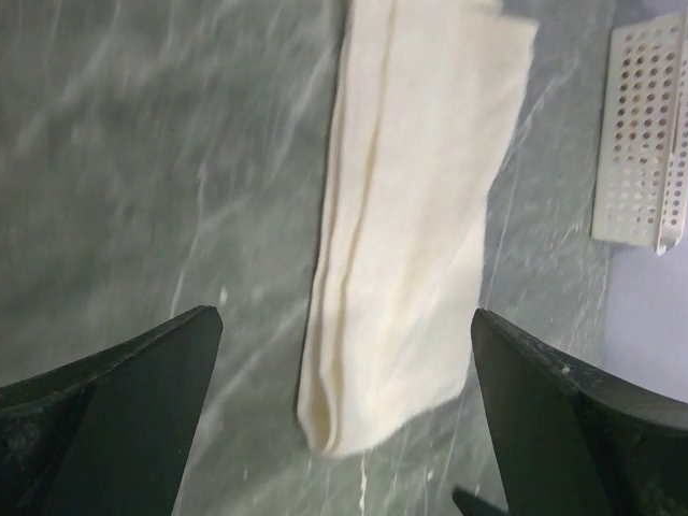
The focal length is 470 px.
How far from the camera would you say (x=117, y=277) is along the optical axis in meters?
0.184

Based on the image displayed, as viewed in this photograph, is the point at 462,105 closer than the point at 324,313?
No

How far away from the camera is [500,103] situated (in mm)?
333

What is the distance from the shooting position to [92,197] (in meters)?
0.175

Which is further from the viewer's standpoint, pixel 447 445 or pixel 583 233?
pixel 583 233

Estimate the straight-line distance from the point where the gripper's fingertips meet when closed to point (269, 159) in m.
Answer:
0.110

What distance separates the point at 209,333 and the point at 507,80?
11.13 inches

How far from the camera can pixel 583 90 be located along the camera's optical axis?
0.529m

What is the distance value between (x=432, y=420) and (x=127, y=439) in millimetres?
319

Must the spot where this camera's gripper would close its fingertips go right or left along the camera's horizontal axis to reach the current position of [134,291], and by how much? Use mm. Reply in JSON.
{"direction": "left", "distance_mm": 84}

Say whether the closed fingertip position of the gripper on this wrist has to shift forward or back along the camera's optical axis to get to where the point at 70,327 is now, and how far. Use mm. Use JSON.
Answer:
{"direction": "forward", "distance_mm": 25}

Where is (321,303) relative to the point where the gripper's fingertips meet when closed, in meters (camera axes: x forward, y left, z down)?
(0.113, 0.012, 0.007)

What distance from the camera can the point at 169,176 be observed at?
7.65 inches

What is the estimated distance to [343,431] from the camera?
0.958 feet

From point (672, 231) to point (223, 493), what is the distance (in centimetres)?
74.9

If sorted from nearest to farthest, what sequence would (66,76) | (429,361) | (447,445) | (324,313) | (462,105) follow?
(66,76), (324,313), (462,105), (429,361), (447,445)

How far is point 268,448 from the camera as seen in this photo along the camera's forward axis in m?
0.251

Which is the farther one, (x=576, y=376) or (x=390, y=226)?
(x=390, y=226)

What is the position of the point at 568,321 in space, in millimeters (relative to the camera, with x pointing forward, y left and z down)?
(598, -296, 84)

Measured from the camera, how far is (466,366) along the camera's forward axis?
0.403 metres

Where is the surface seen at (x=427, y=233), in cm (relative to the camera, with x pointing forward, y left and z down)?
(30.5, -5.5, -1.6)

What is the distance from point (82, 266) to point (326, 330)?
135 millimetres

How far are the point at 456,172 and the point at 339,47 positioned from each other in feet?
0.385

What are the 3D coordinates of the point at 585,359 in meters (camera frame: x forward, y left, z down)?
(0.684, -0.366, 0.154)

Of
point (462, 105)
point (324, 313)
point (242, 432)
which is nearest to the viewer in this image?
point (242, 432)

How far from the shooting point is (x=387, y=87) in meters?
0.262

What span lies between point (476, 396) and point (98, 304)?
0.348 meters
